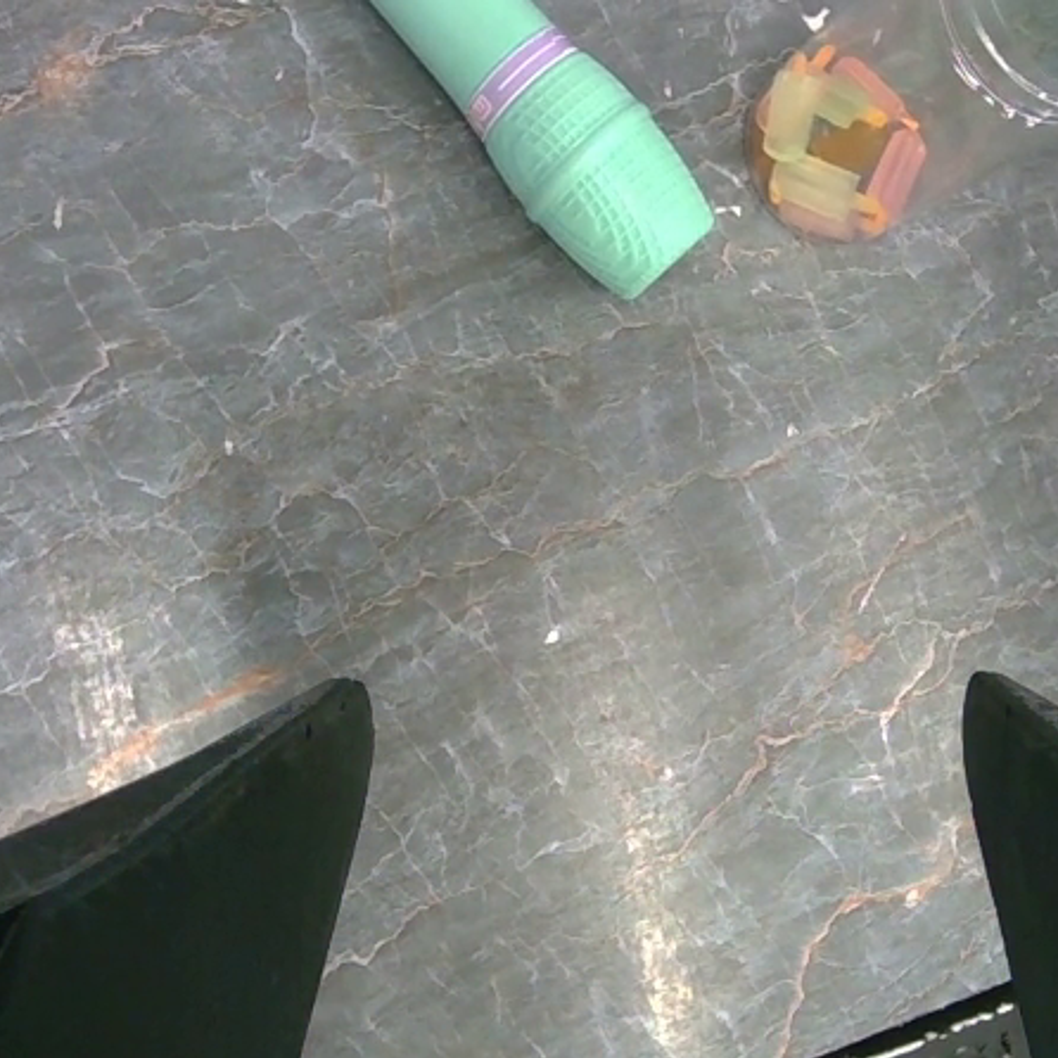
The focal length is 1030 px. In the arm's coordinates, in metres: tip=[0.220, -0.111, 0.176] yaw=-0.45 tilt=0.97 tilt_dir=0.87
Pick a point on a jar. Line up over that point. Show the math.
Jar: at (928, 84)
Where the gripper would land: (471, 659)
Offset right in the picture: about 0.160 m
Offset up in the picture: about 0.202 m
Picture right, in the arm's axes = (cos(yaw), sin(yaw)) = (cos(-0.45), sin(-0.45)) = (0.900, -0.435)
Picture up, in the arm's axes = (-sin(yaw), cos(yaw)) = (0.435, 0.900)
Move = offset right * picture right + offset up * picture up = 0.160 * (0.900, -0.435) + 0.202 * (0.435, 0.900) = (0.232, 0.112) m
New position = tip + move = (0.220, -0.111) + (0.232, 0.112) = (0.452, 0.001) m
Length of the move = sqrt(0.232^2 + 0.112^2) = 0.258 m
Lined up before the move (within 0.02 m)? 0.258 >= 0.02, so no
